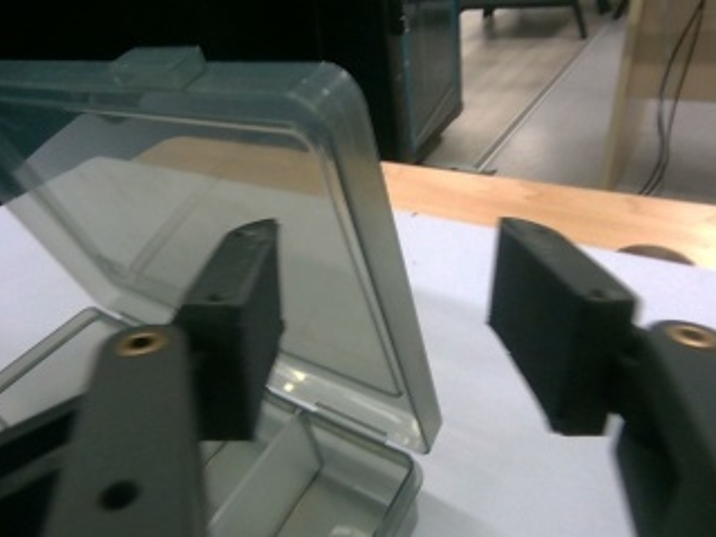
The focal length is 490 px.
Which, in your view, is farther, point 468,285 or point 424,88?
point 424,88

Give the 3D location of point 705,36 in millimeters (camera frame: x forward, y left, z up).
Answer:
(1109, -794, 529)

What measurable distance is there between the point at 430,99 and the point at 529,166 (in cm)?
43.3

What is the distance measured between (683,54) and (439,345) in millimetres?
1268

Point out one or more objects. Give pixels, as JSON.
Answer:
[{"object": "lid", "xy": [157, 177]}]

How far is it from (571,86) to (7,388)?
2.510 metres

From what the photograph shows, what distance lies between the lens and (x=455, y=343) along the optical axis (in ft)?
0.834

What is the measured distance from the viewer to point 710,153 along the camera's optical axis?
161.2 centimetres

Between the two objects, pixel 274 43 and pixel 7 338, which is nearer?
pixel 7 338

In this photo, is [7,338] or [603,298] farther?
[7,338]

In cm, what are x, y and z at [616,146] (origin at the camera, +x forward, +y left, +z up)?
(142.2, -75.5, 35.7)

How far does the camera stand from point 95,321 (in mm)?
249

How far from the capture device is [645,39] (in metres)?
1.191

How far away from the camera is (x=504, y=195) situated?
0.395 meters

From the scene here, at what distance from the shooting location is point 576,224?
1.153 feet

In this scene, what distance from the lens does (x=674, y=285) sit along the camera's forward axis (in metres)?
0.262

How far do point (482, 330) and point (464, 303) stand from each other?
0.023m

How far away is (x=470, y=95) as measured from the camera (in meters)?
2.361
